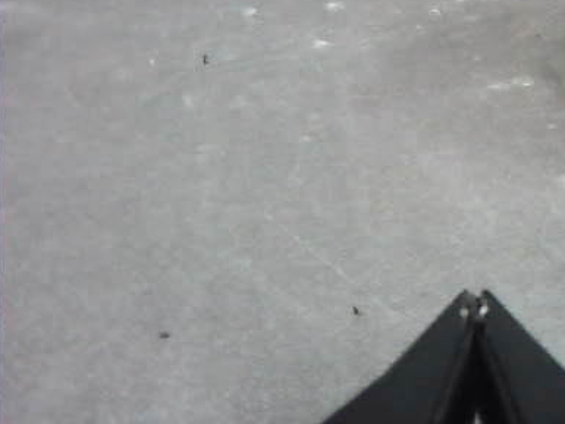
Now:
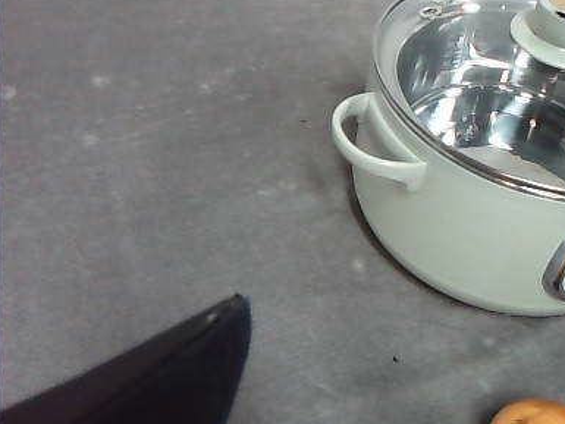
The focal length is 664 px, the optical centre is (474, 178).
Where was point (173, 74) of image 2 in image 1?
[405, 2]
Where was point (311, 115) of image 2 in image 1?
[546, 31]
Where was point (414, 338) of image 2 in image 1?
out of view
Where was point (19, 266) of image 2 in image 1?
[238, 129]
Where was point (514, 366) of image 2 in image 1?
out of view
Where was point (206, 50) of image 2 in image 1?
out of view
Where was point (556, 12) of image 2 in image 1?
out of view
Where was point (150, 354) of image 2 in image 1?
on the gripper
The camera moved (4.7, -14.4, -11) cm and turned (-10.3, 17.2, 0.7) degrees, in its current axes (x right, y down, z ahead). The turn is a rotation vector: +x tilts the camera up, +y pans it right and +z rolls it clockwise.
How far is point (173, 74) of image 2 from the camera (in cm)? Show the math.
Match in image 1: (405, 2)
Lens distortion: small
Corrected for the turn = (405, 2) rotated by (10.3, -17.2, -0.7) degrees = (173, -154)
Shift in y = -154 - 74 = -228 px
Pixels from centre = -154 - 178 = -332 px
Depth = (focal length * move down - pixels from centre * move ahead) / shift = (664 * (-14.4) - (-332) * (-11)) / (-228) = (-9561.6 - 3652) / (-228) = -13213.6 / (-228) = 58.0 cm
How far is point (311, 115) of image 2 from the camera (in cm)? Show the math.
Match in image 1: (546, 31)
Lens distortion: small
Corrected for the turn = (546, 31) rotated by (10.3, -17.2, -0.7) degrees = (340, -104)
Shift in y = -104 - 115 = -219 px
Pixels from centre = -104 - 178 = -282 px
Depth = (focal length * move down - pixels from centre * move ahead) / shift = (664 * (-14.4) - (-282) * (-11)) / (-219) = (-9561.6 - 3102) / (-219) = -12663.6 / (-219) = 57.8 cm
